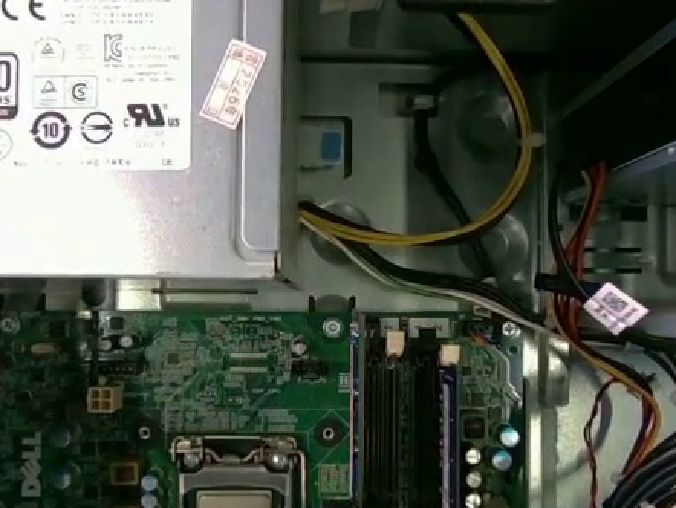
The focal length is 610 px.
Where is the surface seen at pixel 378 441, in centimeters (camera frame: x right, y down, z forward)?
(1.6, 7.5, 23.9)

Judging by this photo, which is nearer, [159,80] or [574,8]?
[159,80]

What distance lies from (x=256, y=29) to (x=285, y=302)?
0.16 metres

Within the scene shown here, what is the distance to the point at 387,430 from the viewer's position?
23.9 centimetres

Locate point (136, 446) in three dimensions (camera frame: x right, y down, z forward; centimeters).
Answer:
(-8.2, 7.8, 24.0)

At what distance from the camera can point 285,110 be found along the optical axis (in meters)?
0.12

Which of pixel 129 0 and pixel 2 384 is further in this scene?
pixel 2 384

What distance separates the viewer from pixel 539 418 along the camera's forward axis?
0.835 ft

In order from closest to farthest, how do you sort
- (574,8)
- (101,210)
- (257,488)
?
(101,210)
(574,8)
(257,488)

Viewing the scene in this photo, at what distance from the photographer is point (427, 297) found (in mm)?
255

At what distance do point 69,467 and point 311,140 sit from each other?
0.551 ft

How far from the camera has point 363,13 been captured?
21.3 centimetres

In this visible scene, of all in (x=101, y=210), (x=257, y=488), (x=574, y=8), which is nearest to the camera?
(x=101, y=210)

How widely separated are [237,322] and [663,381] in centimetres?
18.8

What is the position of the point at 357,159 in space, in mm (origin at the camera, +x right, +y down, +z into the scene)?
(8, -40, 264)

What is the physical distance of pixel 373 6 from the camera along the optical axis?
191 millimetres

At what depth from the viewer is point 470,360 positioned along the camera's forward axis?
0.25 meters

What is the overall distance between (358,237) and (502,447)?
103 mm

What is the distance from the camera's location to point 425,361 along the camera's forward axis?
9.45 inches

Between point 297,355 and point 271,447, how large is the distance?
0.126 ft

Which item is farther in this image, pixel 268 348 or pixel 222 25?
pixel 268 348

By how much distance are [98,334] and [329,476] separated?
111mm

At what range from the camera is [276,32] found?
110mm
